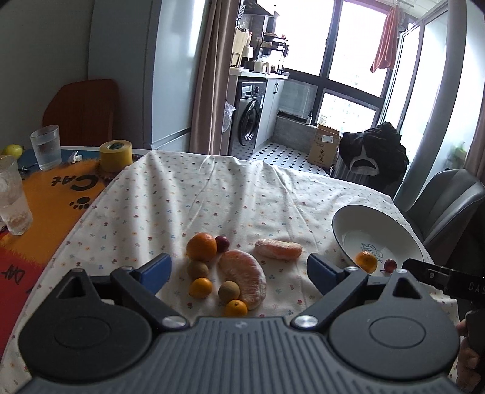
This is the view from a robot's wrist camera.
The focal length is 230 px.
In this image, the depth of the small red fruit at pixel (x=223, y=242) is roughly 13 inches.
The camera depth at the small orange at pixel (x=202, y=245) is 11 inches.
